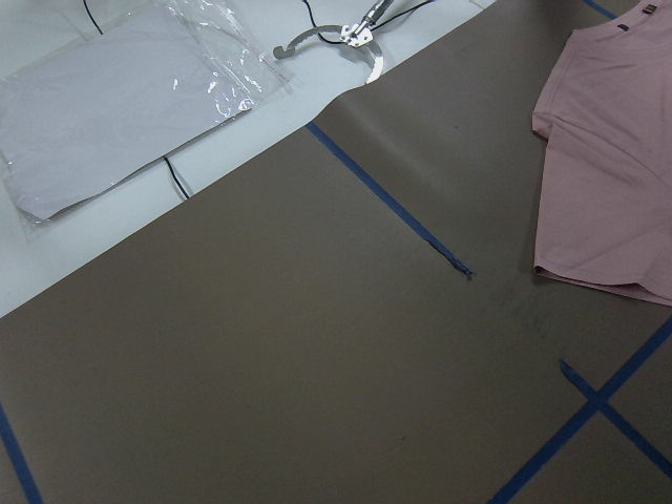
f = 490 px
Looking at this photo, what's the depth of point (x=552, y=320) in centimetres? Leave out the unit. 44.0
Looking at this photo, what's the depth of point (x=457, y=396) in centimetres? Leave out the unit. 41.4
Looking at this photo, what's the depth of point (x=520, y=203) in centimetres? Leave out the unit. 49.8
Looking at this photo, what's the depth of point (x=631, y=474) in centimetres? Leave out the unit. 38.0
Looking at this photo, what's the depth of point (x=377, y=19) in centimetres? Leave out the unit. 75.2
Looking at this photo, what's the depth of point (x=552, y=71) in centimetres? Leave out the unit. 57.8
